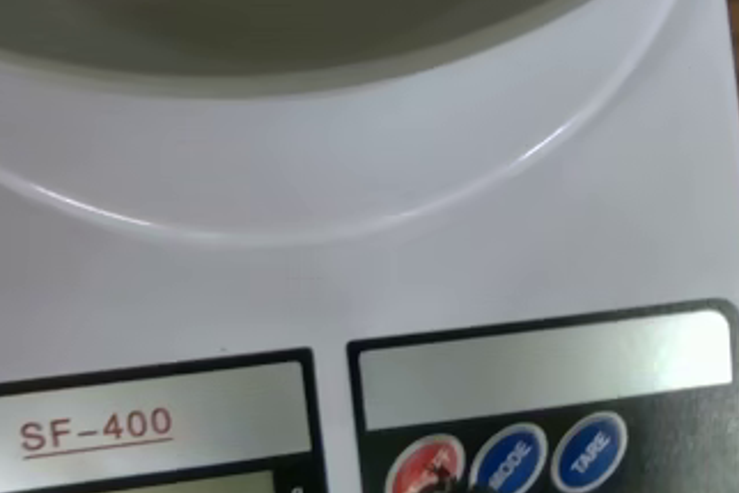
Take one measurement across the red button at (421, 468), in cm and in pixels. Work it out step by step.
Real span: about 1.5 cm
Opposite edges: (387, 492), (459, 444)
Span in the image = sqrt((459 - 387)^2 + (492 - 444)^2) = 87 px
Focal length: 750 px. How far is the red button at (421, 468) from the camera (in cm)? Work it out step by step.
Distance from the camera = focal length * real span / span in the image = 750 * 1.5 / 87 = 12.9 cm
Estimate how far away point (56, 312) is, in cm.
11.5
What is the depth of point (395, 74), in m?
0.061
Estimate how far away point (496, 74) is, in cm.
10.9
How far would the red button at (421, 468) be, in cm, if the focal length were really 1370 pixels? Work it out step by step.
Distance from the camera = focal length * real span / span in the image = 1370 * 1.5 / 87 = 23.6 cm
